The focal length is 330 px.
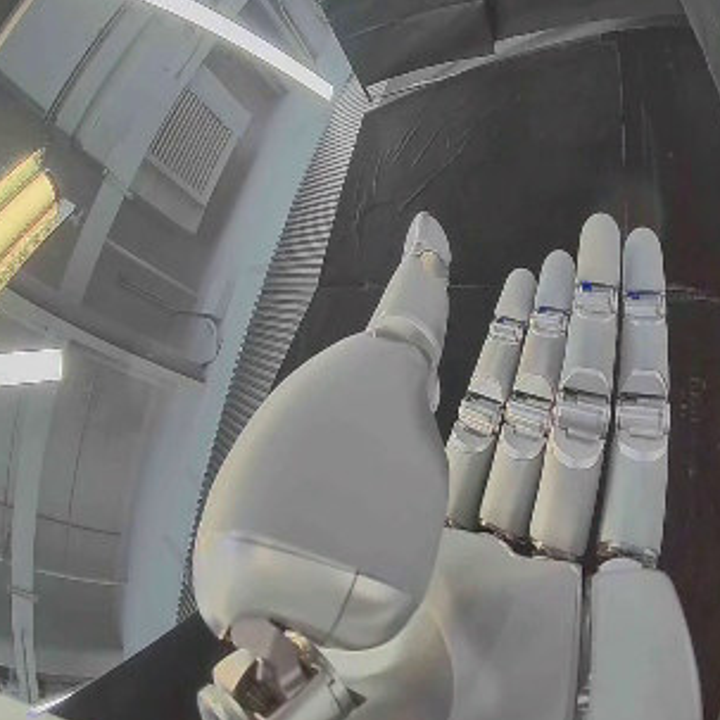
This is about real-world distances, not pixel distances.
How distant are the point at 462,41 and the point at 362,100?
2.211 feet

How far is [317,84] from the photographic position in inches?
69.50

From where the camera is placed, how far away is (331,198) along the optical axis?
1.407 m

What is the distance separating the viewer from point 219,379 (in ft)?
5.407

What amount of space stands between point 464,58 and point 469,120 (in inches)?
12.05

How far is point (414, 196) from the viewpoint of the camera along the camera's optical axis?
1.041m

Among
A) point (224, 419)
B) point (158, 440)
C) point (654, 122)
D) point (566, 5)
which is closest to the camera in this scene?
point (654, 122)

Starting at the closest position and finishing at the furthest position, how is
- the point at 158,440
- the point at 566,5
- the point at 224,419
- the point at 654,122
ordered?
the point at 654,122, the point at 566,5, the point at 224,419, the point at 158,440

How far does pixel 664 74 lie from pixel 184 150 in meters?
2.541

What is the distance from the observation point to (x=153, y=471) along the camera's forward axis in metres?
1.773

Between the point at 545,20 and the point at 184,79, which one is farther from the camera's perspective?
the point at 184,79

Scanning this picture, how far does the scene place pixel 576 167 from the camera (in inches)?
25.86

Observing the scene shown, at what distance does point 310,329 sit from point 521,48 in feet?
3.897

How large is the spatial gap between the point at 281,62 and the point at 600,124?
1.734 meters

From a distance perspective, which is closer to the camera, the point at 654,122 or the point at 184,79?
the point at 654,122

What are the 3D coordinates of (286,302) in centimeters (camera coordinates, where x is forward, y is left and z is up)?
(140.5, 32.5, 19.7)

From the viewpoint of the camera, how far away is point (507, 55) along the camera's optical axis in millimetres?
930

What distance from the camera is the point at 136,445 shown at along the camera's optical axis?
180.0 cm

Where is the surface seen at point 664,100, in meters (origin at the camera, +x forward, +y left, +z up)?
(0.492, -0.779, 0.551)

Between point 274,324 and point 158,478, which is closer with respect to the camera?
point 274,324

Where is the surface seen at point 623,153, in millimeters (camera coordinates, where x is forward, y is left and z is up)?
(565, -645, 416)

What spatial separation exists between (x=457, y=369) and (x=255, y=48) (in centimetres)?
179.2

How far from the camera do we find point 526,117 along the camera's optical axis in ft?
2.639
